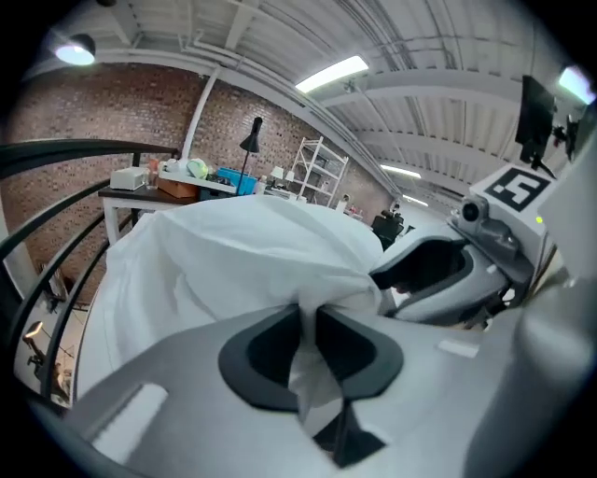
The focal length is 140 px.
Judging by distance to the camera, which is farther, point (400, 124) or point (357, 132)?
point (357, 132)

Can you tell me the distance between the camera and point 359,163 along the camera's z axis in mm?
4114

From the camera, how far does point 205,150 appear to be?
1.96 meters

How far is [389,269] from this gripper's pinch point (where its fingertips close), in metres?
0.08

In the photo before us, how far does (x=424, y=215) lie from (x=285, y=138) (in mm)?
5896

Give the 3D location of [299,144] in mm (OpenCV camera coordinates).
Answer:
(-67, -2059, 2866)

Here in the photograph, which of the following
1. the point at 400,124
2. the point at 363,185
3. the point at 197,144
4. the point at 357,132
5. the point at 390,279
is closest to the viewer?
the point at 390,279

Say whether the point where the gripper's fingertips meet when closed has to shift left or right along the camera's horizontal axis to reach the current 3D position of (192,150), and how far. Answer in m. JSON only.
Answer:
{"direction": "left", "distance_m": 1.890}

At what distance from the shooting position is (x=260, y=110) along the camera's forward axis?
82.83 inches

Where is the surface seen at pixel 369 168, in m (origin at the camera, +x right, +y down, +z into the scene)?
(2.350, -2.351, 4.424)

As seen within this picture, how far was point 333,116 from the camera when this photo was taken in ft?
7.90

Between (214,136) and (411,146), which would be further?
(411,146)

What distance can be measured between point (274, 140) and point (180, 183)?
264.9 centimetres

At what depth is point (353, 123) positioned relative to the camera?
292.3 centimetres

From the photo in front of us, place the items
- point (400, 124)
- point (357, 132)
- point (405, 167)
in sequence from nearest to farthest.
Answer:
point (400, 124) < point (357, 132) < point (405, 167)

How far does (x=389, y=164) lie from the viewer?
4.09 metres

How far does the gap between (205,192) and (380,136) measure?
3895 millimetres

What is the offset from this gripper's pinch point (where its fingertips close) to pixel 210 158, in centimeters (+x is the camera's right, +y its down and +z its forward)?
(-165.2, -142.8, 195.7)

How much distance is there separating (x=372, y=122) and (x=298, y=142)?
70.52 inches

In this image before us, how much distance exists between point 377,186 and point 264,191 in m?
5.53

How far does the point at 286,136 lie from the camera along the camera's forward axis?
8.639 ft

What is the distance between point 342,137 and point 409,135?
1716mm

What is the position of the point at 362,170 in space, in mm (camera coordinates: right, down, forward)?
(2017, -2207, 4341)

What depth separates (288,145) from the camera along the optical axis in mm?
2743

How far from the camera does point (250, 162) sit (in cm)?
251.1

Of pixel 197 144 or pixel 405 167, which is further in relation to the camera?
pixel 405 167
